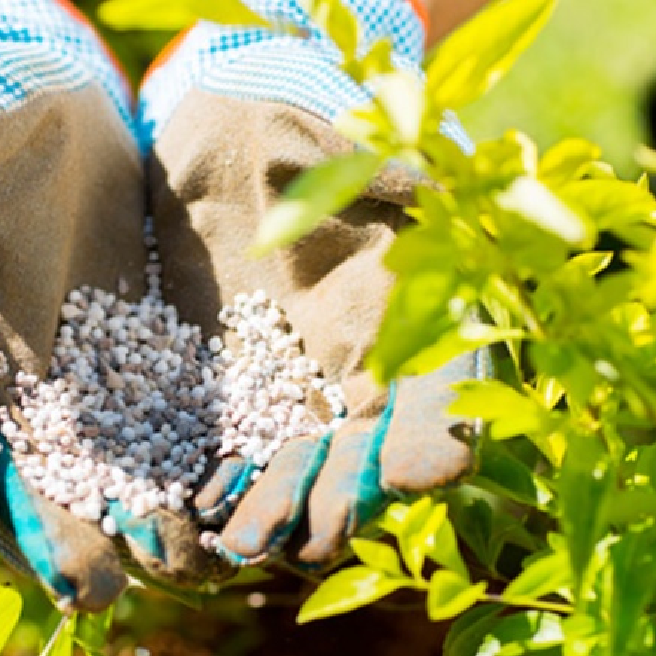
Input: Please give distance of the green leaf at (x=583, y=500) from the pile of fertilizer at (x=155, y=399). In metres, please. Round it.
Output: 0.19
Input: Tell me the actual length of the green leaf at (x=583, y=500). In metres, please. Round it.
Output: 0.04
